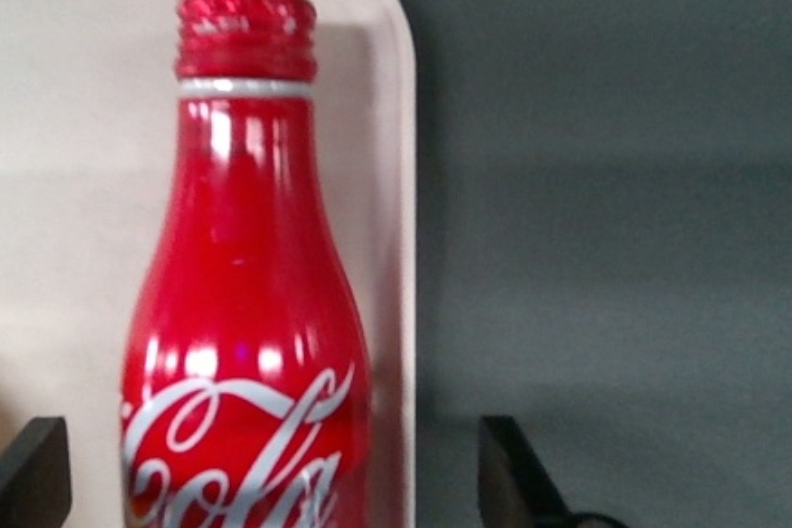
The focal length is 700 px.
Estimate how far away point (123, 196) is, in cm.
17.8
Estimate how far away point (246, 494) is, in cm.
12.8
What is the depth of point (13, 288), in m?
0.18
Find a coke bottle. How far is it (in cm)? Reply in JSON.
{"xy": [248, 353], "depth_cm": 12.9}
